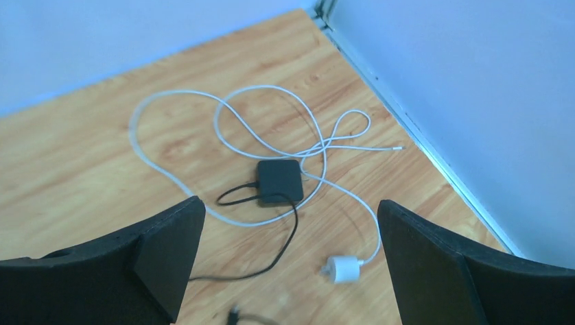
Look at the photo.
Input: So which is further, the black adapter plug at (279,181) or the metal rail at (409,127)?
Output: the metal rail
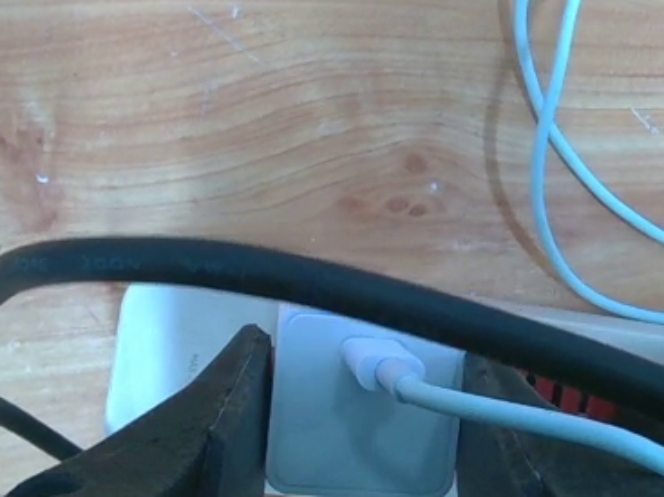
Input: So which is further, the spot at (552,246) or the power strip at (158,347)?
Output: the spot at (552,246)
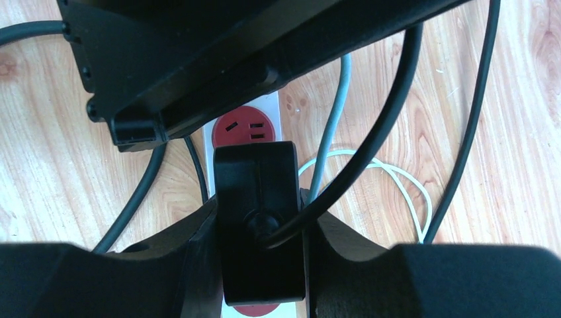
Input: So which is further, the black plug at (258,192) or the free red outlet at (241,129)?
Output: the free red outlet
